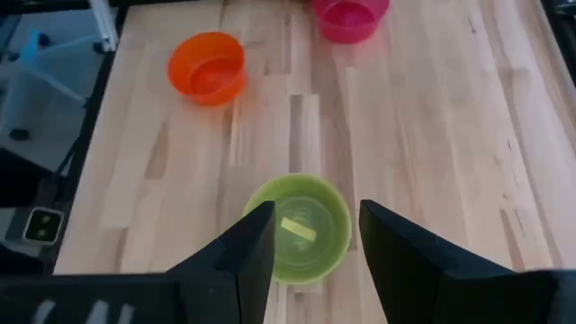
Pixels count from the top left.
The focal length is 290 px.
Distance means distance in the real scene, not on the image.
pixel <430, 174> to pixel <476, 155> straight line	7.0 cm
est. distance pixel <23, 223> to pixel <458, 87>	62.0 cm
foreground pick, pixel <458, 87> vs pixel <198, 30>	pixel <458, 87>
